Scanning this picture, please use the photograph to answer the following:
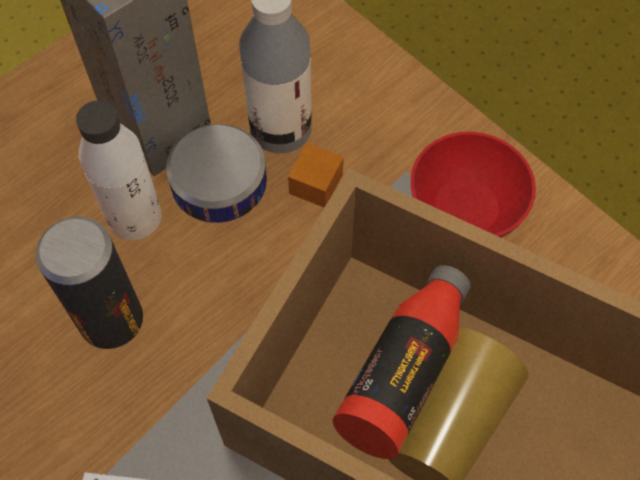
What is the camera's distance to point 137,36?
2.180 feet

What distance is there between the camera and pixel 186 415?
2.336 ft

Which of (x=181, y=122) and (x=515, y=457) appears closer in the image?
(x=515, y=457)

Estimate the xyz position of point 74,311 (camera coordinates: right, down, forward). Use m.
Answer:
(-0.180, 0.053, 0.669)

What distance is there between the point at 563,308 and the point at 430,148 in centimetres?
19.1

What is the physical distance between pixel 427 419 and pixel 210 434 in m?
0.176

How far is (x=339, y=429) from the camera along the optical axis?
2.000 feet

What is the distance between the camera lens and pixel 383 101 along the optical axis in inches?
33.53

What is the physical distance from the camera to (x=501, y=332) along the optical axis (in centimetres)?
74.0

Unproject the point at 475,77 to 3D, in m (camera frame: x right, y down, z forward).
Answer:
(0.337, -0.352, 1.975)

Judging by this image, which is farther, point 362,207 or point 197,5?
point 197,5

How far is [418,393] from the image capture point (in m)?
0.602

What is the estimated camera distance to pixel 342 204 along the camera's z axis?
0.661 metres

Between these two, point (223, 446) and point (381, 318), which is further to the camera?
point (381, 318)

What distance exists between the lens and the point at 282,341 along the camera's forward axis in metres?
0.672

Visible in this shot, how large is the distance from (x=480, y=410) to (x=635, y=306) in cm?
12.8

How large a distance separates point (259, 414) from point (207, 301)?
18.8 cm
